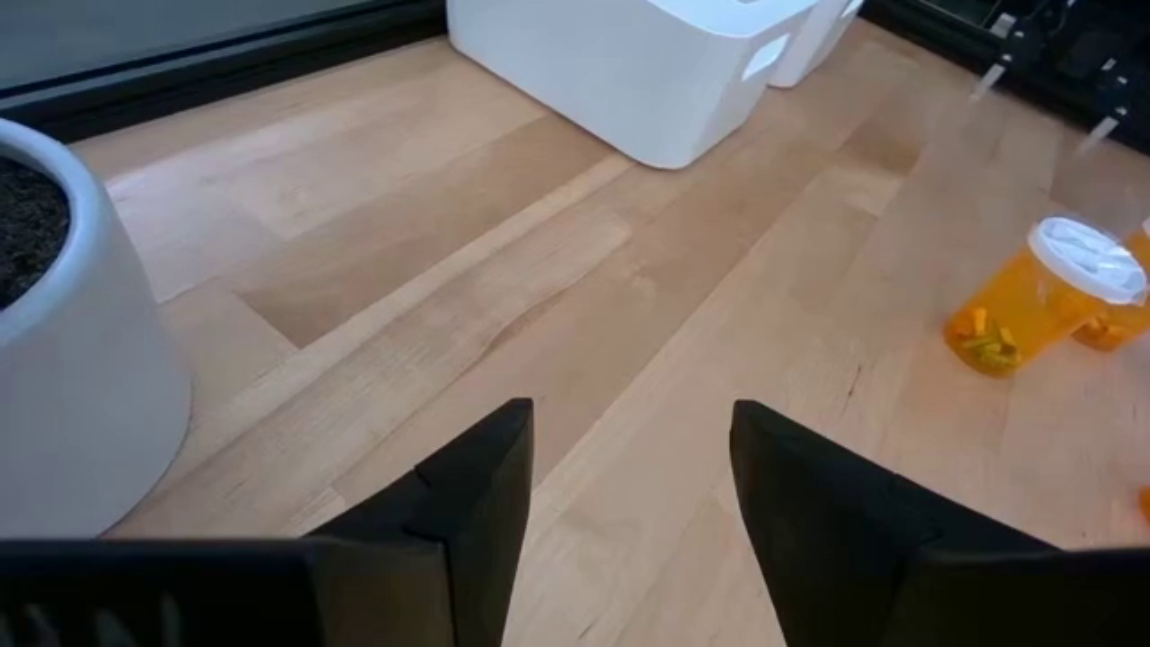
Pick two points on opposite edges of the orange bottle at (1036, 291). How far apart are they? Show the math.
True size ≈ 4.1 cm
Endpoints: (1015, 255), (1063, 337)
Size in the image = √((1063 − 1015)² + (337 − 255)²) = 95 px
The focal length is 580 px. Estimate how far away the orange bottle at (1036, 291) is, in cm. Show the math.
Distance from the camera = focal length × true size / size in the image = 580 × 4.1 / 95 = 25.0 cm
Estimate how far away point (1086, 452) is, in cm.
25.9
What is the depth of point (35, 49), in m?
0.249
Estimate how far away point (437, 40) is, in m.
0.360
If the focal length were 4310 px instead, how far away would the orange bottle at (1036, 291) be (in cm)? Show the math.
Distance from the camera = focal length × true size / size in the image = 4310 × 4.1 / 95 = 186.0 cm
